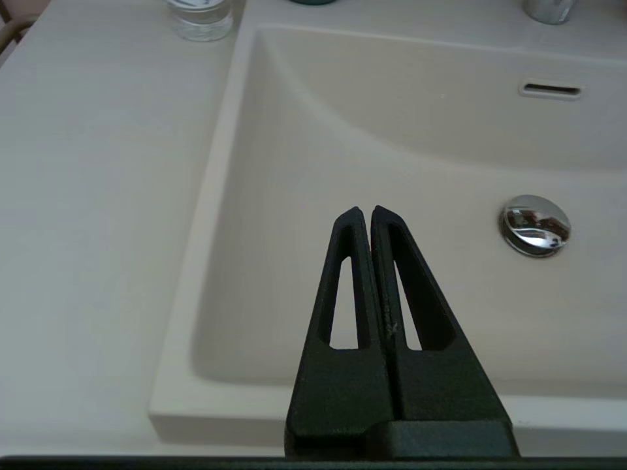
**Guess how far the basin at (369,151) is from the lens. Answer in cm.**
45.1 centimetres

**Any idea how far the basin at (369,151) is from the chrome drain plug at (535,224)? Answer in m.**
0.184 metres

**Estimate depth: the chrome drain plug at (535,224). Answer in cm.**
41.5 centimetres

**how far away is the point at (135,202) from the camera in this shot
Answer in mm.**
345 millimetres

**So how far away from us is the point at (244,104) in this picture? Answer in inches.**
12.8 inches

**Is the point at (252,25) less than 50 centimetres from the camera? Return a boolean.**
true

